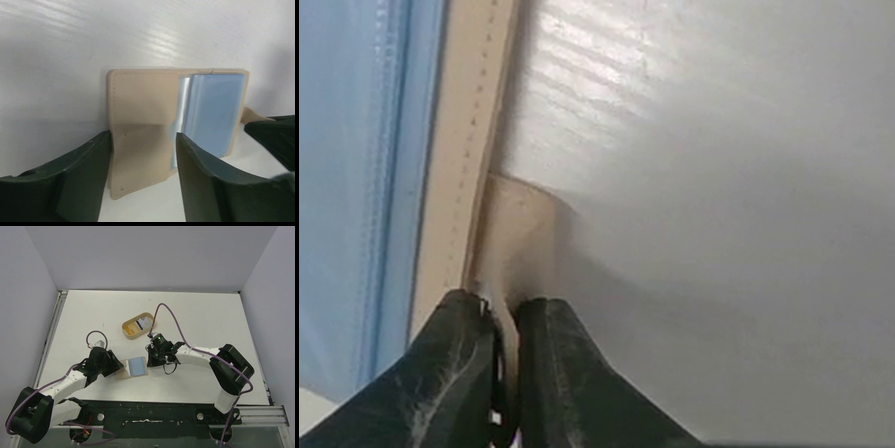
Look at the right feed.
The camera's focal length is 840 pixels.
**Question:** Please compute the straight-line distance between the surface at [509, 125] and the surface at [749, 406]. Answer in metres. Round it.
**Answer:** 0.07 metres

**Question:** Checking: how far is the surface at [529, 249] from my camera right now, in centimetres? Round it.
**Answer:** 15 centimetres

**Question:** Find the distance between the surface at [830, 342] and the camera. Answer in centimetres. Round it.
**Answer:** 15 centimetres

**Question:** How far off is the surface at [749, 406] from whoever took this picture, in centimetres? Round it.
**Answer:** 16 centimetres

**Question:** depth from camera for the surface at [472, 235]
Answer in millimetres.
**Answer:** 153 millimetres

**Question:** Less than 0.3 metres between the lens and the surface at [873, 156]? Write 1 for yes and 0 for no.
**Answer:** 1

